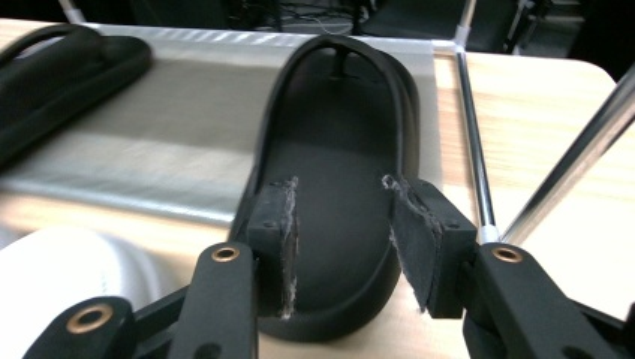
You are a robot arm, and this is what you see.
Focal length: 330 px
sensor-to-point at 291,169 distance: 19.3 centimetres
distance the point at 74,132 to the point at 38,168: 4.5 centimetres
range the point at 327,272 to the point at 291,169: 7.1 centimetres
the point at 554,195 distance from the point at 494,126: 16.2 centimetres
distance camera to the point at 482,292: 6.5 centimetres
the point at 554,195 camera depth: 12.8 centimetres
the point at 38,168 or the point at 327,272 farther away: the point at 38,168
